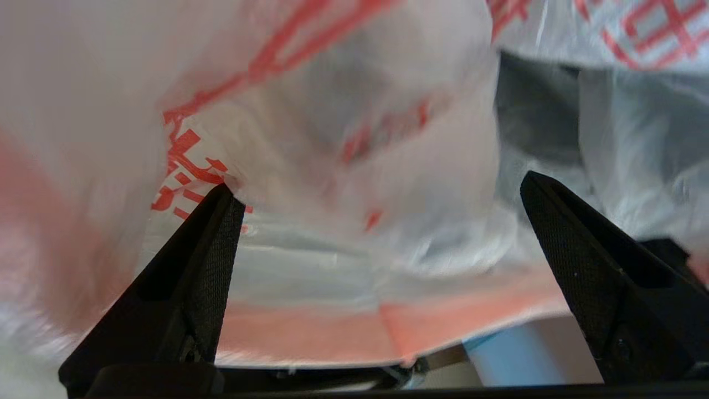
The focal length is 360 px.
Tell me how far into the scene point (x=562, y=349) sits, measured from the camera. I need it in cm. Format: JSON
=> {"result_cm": 107.3}
